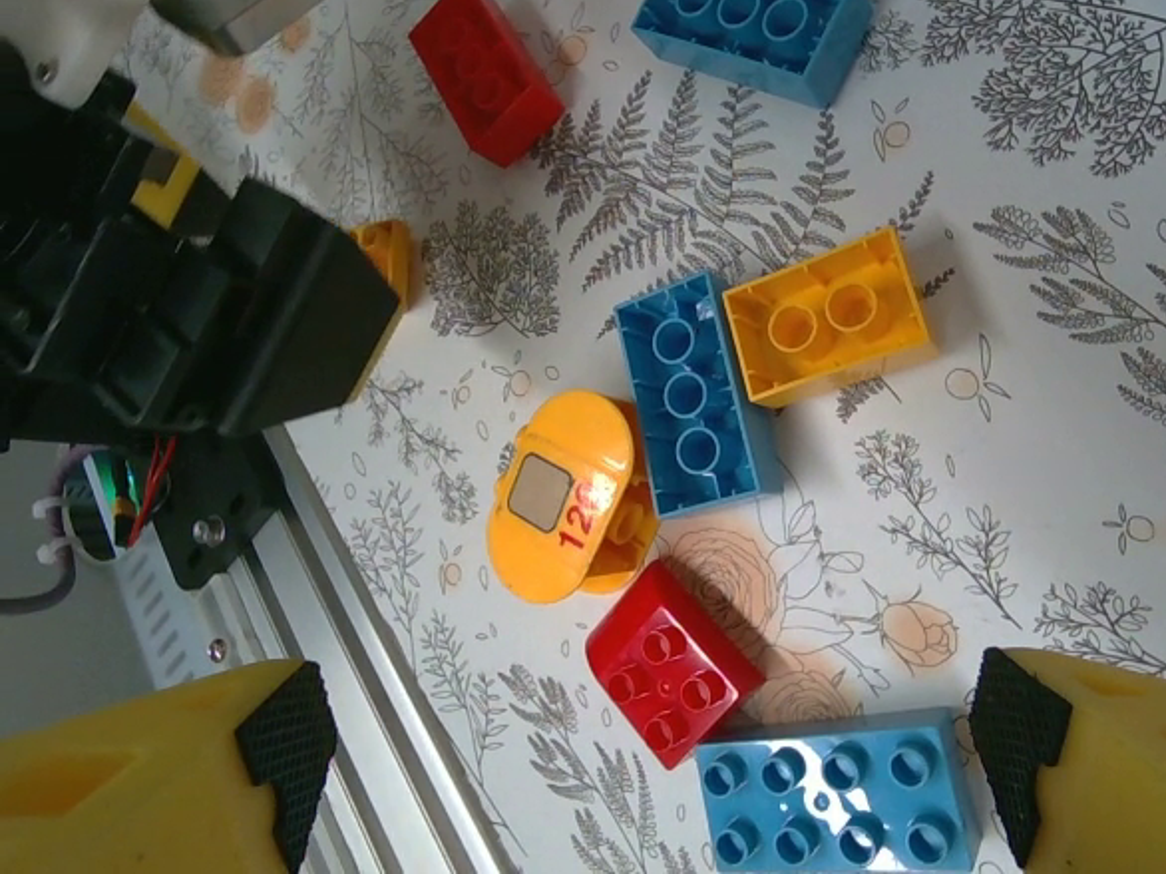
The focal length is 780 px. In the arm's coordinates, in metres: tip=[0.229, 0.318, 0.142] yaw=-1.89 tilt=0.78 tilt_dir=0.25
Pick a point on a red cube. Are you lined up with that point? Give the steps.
Red cube: pixel (502, 102)
Going straight down, the gripper lands at: (880, 609)
Offset right in the picture ≈ -0.109 m
Offset up in the picture ≈ 0.168 m
Picture right, in the arm's axes = (cos(yaw), sin(yaw)) = (cos(-1.89), sin(-1.89)) = (-0.314, -0.949)
Picture up, in the arm's axes = (-sin(yaw), cos(yaw)) = (0.949, -0.314)
Move = offset right × picture right + offset up × picture up = -0.109 × (-0.314, -0.949) + 0.168 × (0.949, -0.314) = (0.194, 0.051) m
New position = tip + move = (0.229, 0.318) + (0.194, 0.051) = (0.423, 0.369) m
Length of the move = √(0.194² + 0.051²) = 0.201 m
Lined up (within 0.02 m)? 0.201 ≥ 0.02, so no
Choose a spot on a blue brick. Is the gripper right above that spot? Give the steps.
Blue brick: pixel (759, 18)
Going straight down, the gripper lands at: (880, 609)
Offset right in the picture ≈ -0.016 m
Offset up in the picture ≈ 0.165 m
Picture right, in the arm's axes = (cos(yaw), sin(yaw)) = (cos(-1.89), sin(-1.89)) = (-0.314, -0.949)
Picture up, in the arm's axes = (-sin(yaw), cos(yaw)) = (0.949, -0.314)
Move = offset right × picture right + offset up × picture up = -0.016 × (-0.314, -0.949) + 0.165 × (0.949, -0.314) = (0.162, -0.037) m
New position = tip + move = (0.229, 0.318) + (0.162, -0.037) = (0.391, 0.281) m
Length of the move = √(0.162² + (-0.037)²) = 0.166 m
Lined up (within 0.02 m)? 0.166 ≥ 0.02, so no
